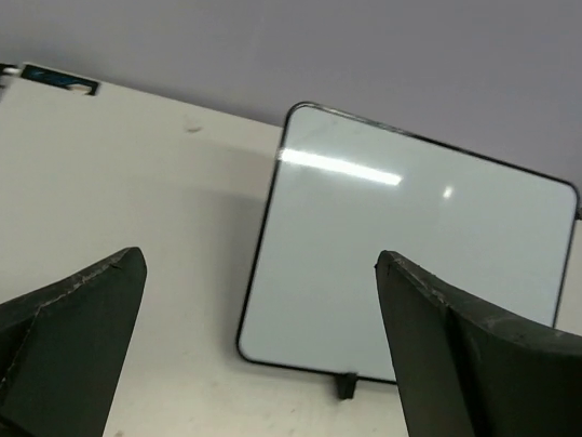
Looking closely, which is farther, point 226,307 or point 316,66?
point 316,66

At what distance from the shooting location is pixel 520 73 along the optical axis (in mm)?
662

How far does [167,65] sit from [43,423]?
0.64m

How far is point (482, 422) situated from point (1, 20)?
73.3 cm

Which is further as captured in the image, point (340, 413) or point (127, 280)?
point (340, 413)

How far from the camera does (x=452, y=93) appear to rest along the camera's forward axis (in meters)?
0.69

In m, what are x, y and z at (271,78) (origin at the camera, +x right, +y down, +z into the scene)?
(-0.031, -0.221, 0.664)

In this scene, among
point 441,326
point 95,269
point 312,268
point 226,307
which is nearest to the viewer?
point 441,326

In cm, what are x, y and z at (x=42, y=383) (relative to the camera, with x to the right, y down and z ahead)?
(-5.1, 3.4, 8.5)

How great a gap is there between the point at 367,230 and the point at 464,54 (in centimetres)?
33.6

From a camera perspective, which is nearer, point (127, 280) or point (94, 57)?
point (127, 280)

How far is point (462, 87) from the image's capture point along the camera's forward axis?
681 millimetres

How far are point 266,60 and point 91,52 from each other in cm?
26.3

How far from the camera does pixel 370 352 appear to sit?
511mm

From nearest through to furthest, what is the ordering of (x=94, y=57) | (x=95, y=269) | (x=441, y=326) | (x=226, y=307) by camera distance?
(x=441, y=326)
(x=95, y=269)
(x=226, y=307)
(x=94, y=57)

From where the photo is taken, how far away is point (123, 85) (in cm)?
66.9

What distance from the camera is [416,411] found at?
11.0cm

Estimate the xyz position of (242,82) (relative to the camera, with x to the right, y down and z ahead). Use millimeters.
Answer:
(-78, -216, 670)

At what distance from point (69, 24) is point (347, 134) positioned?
0.43m

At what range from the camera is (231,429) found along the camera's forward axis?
45.0 cm

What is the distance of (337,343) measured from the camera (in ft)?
1.63

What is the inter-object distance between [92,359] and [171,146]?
0.56 m

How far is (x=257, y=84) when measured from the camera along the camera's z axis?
0.67 meters
